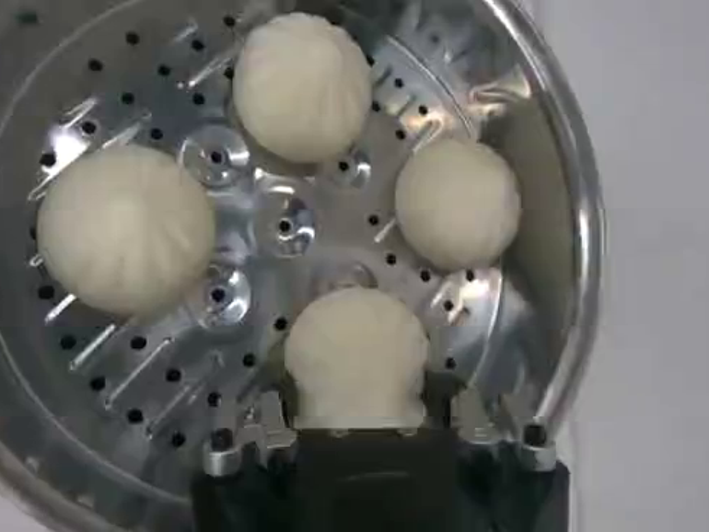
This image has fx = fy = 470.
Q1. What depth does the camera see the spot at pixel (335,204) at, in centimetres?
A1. Approximately 26.6 centimetres.

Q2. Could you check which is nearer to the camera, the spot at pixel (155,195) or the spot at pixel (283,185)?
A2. The spot at pixel (155,195).

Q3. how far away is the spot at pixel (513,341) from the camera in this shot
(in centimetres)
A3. Approximately 27.5 centimetres.

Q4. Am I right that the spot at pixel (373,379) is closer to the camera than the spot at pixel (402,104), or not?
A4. Yep.

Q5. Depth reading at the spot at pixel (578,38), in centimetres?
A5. Approximately 51.2 centimetres.

